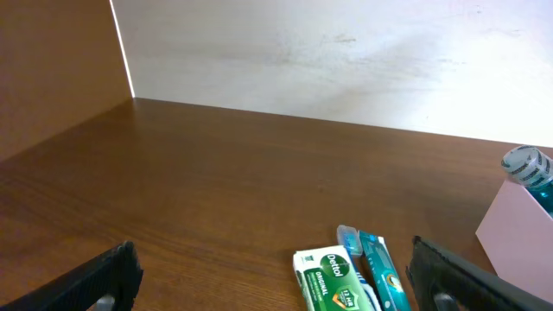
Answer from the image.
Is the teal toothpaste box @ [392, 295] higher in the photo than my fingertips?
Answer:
No.
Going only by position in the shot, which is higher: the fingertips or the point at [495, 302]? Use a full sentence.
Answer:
In the shot, the fingertips appear higher than the point at [495, 302].
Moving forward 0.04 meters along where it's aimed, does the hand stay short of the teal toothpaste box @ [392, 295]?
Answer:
yes
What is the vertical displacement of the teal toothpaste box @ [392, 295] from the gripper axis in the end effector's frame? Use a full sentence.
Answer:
The up/down move of the end effector in its own frame that lines it up with the teal toothpaste box @ [392, 295] is 0.148 meters down.
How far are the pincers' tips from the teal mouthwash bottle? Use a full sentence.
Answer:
The distance from the fingertips to the teal mouthwash bottle is 0.284 meters.
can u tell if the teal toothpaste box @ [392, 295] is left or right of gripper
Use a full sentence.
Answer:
Relative to the gripper, the teal toothpaste box @ [392, 295] is on the right.
